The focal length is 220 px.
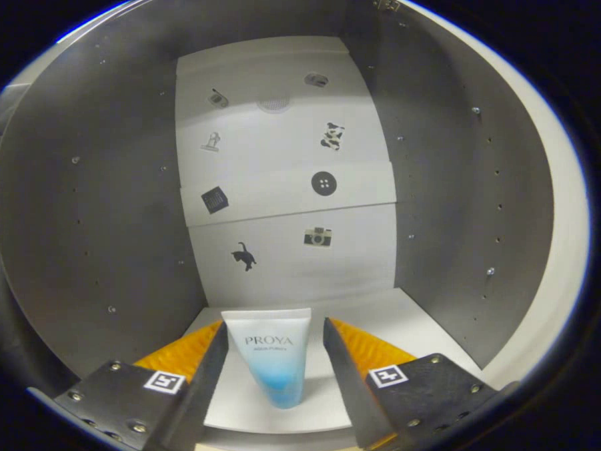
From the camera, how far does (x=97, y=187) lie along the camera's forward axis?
0.461 ft

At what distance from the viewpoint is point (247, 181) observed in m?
0.326

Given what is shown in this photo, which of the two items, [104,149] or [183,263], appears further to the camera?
[183,263]

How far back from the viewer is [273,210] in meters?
0.332

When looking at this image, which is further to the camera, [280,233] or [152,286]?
[280,233]

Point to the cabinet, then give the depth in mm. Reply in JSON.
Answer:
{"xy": [97, 210], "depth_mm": 140}

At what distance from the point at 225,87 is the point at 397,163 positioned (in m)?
0.336

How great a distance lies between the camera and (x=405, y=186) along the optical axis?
0.303m

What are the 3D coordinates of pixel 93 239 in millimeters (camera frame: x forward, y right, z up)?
(131, -186, -10)

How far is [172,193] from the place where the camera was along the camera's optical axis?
0.293 meters

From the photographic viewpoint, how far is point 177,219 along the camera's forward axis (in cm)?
30.0

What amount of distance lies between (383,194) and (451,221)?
15.0cm

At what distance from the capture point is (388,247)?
0.351m

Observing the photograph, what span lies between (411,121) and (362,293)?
12.61 inches

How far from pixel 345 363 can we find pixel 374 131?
37.5cm

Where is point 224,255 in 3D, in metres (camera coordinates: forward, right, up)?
(0.337, -0.123, -0.056)

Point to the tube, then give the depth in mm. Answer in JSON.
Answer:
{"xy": [272, 353], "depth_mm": 115}

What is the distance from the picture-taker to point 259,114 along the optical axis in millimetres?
318

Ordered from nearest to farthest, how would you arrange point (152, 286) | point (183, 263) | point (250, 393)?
point (250, 393) → point (152, 286) → point (183, 263)
